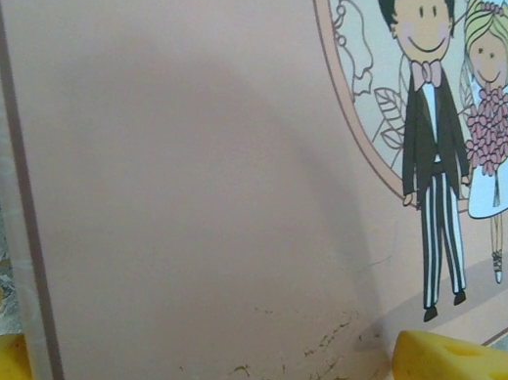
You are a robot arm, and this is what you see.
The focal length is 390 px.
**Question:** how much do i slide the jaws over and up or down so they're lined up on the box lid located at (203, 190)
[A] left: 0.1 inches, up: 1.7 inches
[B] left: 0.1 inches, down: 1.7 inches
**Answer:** A

